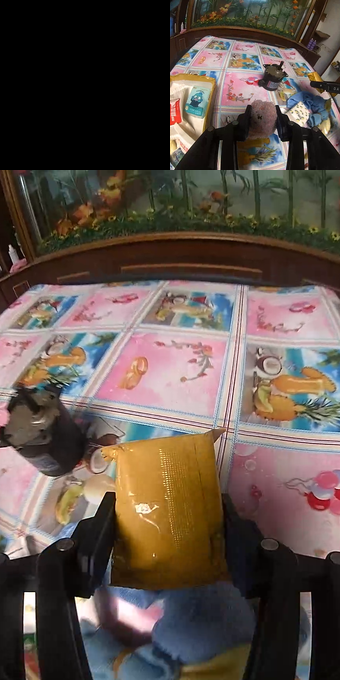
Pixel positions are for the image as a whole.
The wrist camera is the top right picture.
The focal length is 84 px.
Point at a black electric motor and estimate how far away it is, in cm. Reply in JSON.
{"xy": [273, 79], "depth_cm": 22.2}
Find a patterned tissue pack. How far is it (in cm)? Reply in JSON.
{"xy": [299, 113], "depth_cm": 19.2}
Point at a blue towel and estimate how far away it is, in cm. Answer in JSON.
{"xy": [305, 99], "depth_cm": 26.1}
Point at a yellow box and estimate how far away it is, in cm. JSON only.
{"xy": [211, 83], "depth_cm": 17.4}
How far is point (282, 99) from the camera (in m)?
0.250
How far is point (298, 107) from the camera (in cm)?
20.5
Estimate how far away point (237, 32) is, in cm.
94.5
